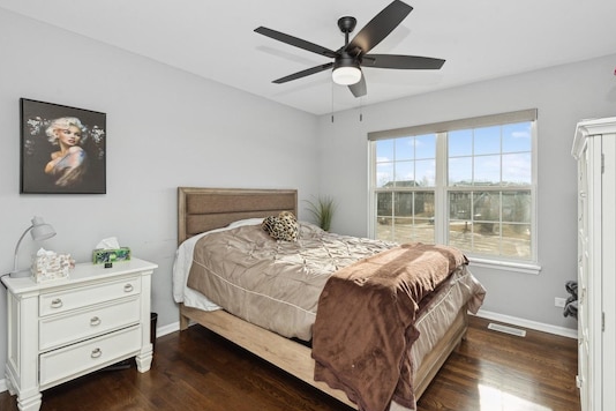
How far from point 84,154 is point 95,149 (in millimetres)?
81

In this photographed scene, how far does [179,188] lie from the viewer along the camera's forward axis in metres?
3.08

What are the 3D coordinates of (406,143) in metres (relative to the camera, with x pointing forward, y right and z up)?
(4.06, 1.29, 0.81)

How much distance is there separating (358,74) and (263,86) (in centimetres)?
180

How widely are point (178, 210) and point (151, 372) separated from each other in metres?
1.40

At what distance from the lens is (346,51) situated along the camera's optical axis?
1.98m

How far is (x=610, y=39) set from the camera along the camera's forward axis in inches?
95.2

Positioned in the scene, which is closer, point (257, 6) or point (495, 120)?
point (257, 6)

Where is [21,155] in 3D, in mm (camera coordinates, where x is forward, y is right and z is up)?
(2217, -1990, 352)

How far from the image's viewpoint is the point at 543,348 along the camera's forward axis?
2692 millimetres

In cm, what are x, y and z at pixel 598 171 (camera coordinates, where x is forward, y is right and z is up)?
(117, 111, 13)

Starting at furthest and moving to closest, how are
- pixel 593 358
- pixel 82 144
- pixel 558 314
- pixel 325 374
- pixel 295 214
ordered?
pixel 295 214 > pixel 558 314 > pixel 82 144 > pixel 325 374 > pixel 593 358

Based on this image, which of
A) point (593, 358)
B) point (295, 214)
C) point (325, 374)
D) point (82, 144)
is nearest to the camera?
point (593, 358)

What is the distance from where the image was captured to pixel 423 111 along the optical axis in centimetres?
377

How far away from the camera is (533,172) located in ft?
10.2

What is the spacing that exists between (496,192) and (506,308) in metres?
1.24

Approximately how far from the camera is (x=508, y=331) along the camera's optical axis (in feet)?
9.88

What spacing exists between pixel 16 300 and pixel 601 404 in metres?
3.02

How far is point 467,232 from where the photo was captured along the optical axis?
3579 mm

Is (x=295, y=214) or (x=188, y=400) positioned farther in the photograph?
(x=295, y=214)

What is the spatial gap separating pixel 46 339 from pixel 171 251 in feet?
4.00

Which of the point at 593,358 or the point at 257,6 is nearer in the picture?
the point at 593,358

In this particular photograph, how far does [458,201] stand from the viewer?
11.9 ft
